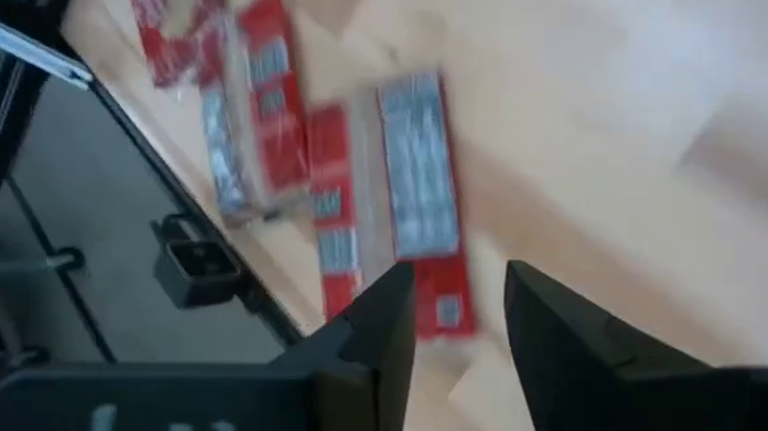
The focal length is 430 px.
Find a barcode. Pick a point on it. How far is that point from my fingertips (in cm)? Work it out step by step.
Where the fingertips would meet: pixel (458, 278), depth ≈ 10.9 cm
Barcode: pixel (337, 241), depth ≈ 27.6 cm
Forward = object depth - fingertip depth = 27.6 - 10.9 = 16.7 cm
Right of the fingertips ≈ -6.1 cm
Down from the fingertips ≈ 0.5 cm
Straight-line distance = √(forward² + right² + down²) = √(16.7² + (-6.1)² + 0.5²) = 17.8 cm
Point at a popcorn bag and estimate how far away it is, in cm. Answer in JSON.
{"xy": [376, 196], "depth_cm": 26.6}
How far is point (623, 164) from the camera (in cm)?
19.2
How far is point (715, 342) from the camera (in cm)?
16.7
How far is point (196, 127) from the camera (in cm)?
38.3
